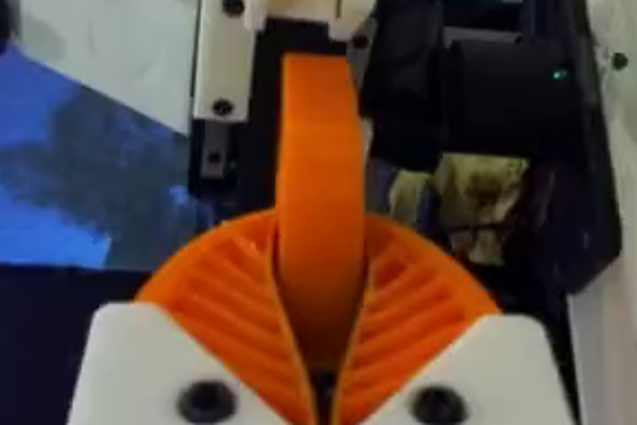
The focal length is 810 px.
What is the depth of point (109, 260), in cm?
245.6
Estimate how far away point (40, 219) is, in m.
2.48
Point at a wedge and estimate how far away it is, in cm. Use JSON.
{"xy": [318, 205], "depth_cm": 17.1}
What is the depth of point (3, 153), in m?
2.55
